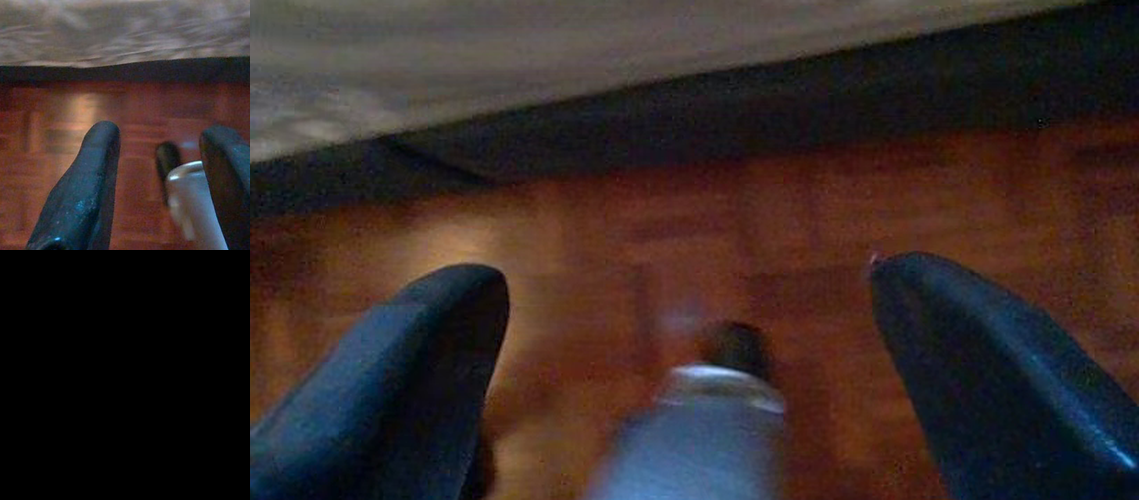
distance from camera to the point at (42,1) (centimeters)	29.1
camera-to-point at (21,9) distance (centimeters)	30.3
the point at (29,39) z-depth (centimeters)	35.9
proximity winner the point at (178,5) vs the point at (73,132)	point at (178,5)
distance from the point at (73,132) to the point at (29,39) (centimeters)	38.3
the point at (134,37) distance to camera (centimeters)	34.0
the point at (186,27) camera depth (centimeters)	30.2
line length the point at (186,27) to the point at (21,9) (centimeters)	22.6
